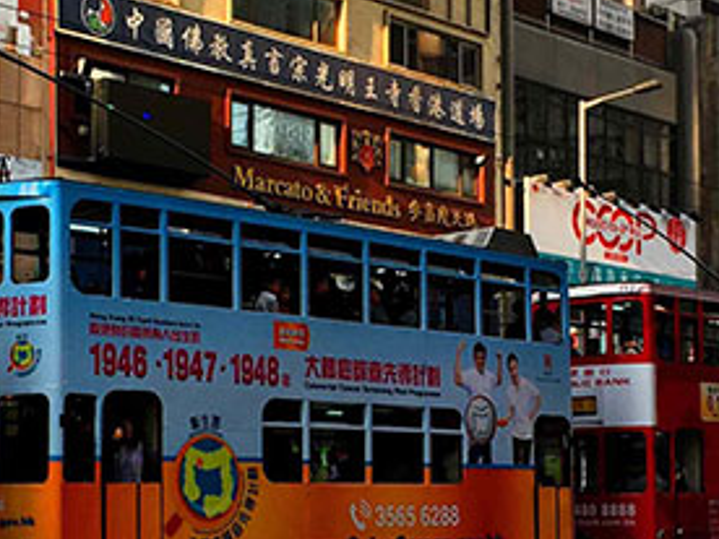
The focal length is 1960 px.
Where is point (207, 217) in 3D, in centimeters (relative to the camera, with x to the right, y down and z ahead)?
(-156, -54, 2004)

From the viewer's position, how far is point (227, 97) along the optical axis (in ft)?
124

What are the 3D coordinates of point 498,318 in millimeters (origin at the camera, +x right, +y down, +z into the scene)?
(1711, 605, 24044)

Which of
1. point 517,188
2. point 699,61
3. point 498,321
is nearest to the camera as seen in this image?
point 498,321

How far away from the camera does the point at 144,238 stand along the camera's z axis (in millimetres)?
19378

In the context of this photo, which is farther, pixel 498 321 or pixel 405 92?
pixel 405 92

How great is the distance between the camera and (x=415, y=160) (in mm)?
43312

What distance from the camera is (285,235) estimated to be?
21.0 m

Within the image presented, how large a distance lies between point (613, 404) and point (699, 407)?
1290mm

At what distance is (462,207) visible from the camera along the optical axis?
44.5m

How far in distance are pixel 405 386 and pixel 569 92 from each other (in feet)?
96.5

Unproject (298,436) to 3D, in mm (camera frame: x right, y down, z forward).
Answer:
(-660, 1794, 21169)

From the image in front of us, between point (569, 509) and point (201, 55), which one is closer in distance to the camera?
point (569, 509)

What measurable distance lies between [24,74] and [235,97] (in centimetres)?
525

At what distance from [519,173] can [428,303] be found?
26.4m

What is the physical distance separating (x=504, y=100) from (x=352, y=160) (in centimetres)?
731

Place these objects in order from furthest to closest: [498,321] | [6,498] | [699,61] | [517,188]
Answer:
[699,61]
[517,188]
[498,321]
[6,498]

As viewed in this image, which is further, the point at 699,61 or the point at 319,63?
the point at 699,61

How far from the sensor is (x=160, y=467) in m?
19.6

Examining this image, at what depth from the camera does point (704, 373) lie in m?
27.5

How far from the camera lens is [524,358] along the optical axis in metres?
24.4

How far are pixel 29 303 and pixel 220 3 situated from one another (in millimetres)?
19882

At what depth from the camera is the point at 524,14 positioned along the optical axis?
49.5 m
